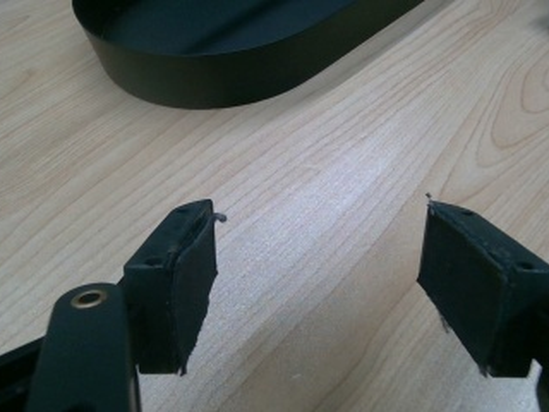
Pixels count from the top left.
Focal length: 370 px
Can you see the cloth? No.
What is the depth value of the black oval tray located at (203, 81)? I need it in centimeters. 17.7
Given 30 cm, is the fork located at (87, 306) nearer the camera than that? Not found.
